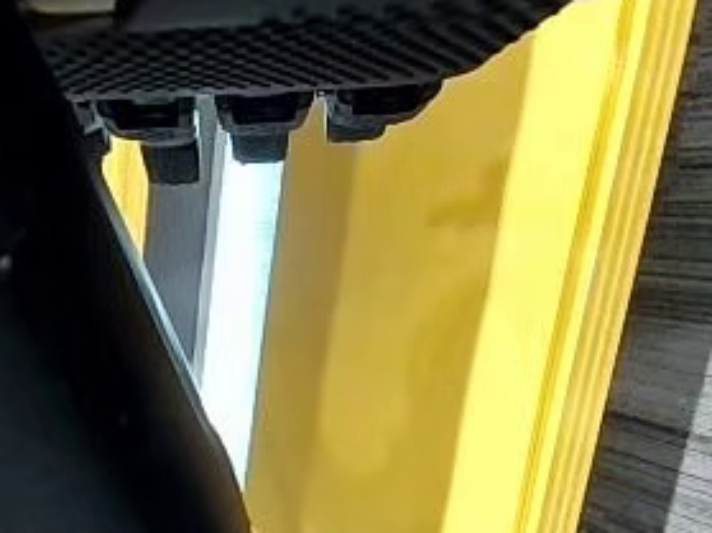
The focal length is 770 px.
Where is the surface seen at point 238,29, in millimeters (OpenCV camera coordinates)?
(-10, -20, 68)

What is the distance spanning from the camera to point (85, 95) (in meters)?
0.084

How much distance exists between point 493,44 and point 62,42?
0.040 m

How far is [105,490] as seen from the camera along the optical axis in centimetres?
5.8

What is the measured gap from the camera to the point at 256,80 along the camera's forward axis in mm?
84

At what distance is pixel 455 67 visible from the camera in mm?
85

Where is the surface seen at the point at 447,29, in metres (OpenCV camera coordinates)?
(0.007, -0.021, 0.075)

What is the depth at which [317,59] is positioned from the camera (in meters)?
0.080

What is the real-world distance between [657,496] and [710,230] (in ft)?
0.801

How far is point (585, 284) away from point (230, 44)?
48.7 cm

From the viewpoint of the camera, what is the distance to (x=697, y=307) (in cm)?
77.4

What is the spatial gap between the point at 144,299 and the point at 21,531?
0.022 m

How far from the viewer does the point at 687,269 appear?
0.789 metres

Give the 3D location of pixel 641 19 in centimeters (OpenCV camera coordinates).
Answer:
(15.8, -13.9, 51.5)

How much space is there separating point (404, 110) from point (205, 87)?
1.90 inches

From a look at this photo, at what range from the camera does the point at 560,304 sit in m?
0.555

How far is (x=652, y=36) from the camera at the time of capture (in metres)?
0.527
